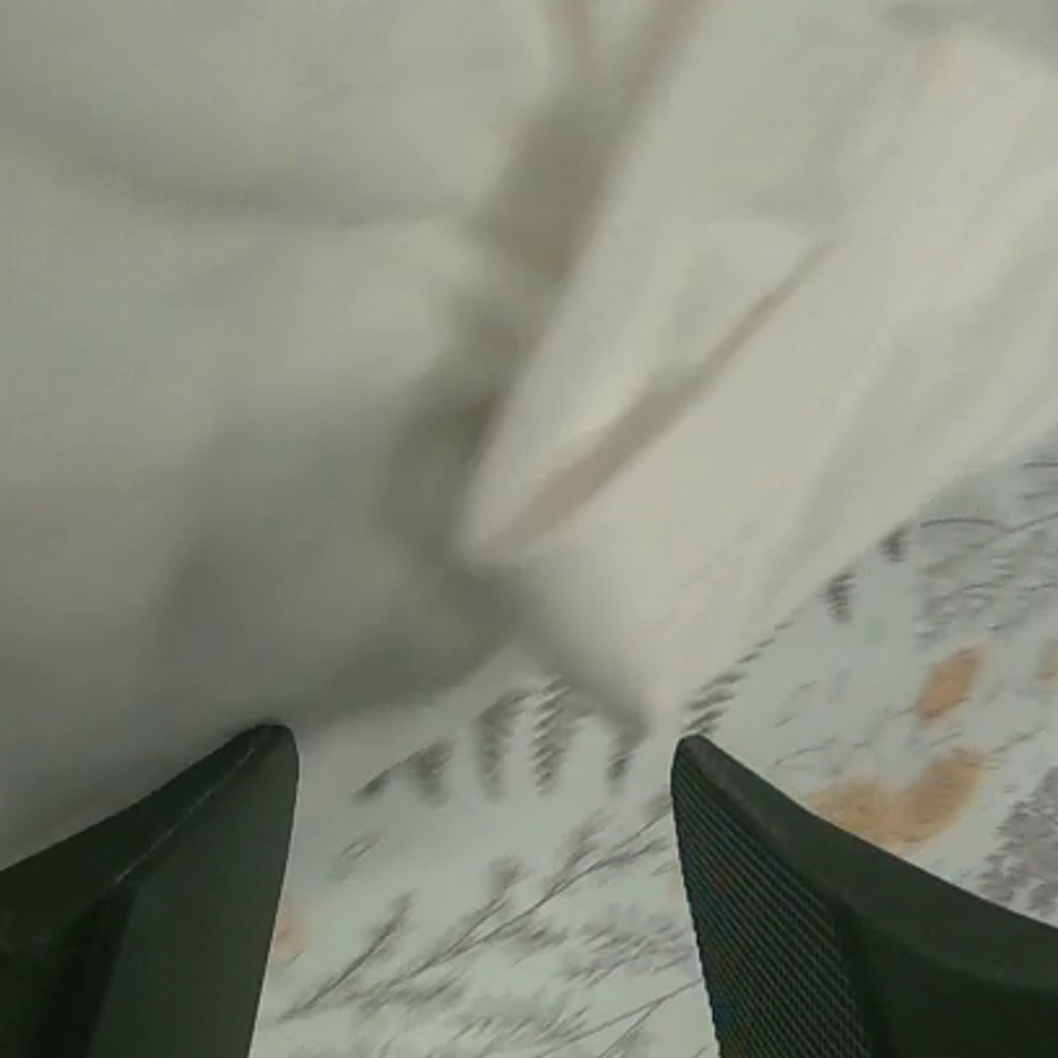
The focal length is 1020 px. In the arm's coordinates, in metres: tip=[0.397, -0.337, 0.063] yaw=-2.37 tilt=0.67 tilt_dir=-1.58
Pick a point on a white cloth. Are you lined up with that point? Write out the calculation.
White cloth: pixel (107, 326)
Going straight down, the gripper lands at: (377, 664)
Gap right in the image ~ -0.038 m
Gap up in the image ~ 0.059 m
Image right, in the arm's axes = (cos(yaw), sin(yaw)) = (cos(-2.37), sin(-2.37)) = (-0.717, -0.697)
Image up, in the arm's axes = (-sin(yaw), cos(yaw)) = (0.697, -0.717)
Move = gap right * image right + gap up * image up = -0.038 * (-0.717, -0.697) + 0.059 * (0.697, -0.717) = (0.068, -0.016) m
New position = tip + move = (0.397, -0.337) + (0.068, -0.016) = (0.465, -0.353) m
Distance to move = sqrt(0.068**2 + (-0.016)**2) = 0.070 m
Lined up (within 0.02 m)? 0.070 >= 0.02, so no
